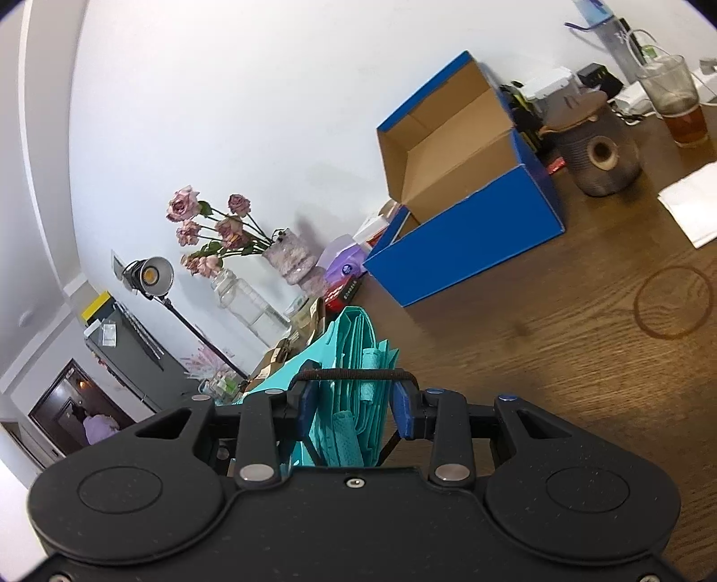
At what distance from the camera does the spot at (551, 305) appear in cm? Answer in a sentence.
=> The depth is 27.9 cm.
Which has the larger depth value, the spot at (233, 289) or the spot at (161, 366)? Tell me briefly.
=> The spot at (161, 366), I'd say.
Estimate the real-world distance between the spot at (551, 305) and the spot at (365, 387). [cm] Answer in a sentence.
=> I get 24.2 cm.
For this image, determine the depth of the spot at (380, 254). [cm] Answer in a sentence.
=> I'd estimate 48.2 cm.
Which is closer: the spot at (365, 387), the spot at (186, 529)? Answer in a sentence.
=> The spot at (186, 529) sits closer.
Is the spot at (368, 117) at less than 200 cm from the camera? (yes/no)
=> Yes.
